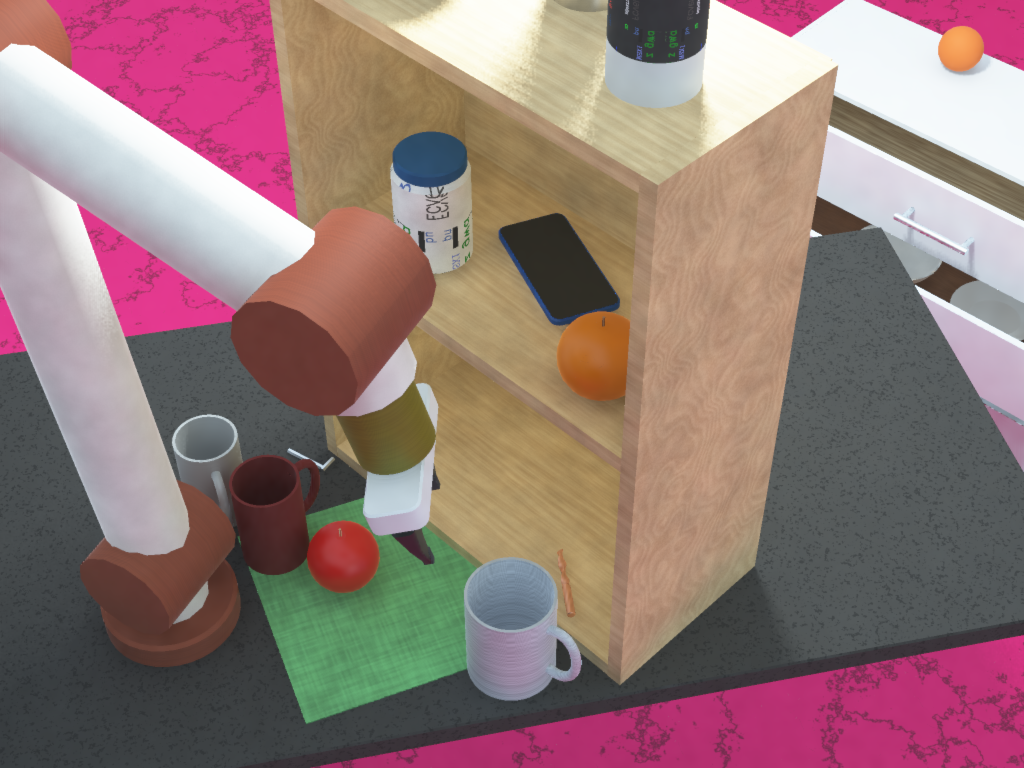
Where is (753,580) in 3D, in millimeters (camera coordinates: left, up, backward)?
(-256, -209, -1686)

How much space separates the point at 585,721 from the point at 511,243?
1105mm

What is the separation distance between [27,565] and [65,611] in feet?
0.265

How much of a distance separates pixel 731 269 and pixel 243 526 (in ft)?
2.051

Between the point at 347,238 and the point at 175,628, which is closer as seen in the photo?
the point at 347,238

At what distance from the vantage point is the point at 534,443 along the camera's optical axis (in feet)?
5.911

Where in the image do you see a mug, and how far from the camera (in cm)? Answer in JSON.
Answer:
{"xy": [278, 524], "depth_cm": 163.6}

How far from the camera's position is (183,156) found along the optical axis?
3.815ft

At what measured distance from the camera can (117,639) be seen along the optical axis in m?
1.602

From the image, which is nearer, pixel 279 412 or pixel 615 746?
pixel 279 412

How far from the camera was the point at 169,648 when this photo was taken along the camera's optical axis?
158.9cm

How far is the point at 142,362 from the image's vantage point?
1.922 meters

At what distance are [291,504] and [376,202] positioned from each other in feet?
1.054

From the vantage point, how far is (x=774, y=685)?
248.5 cm

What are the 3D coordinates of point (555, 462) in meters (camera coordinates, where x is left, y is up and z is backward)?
(-0.049, -0.088, -1.781)

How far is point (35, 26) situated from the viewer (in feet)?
3.932

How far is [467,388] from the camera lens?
6.114 feet

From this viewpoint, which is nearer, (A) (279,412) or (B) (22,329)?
(B) (22,329)
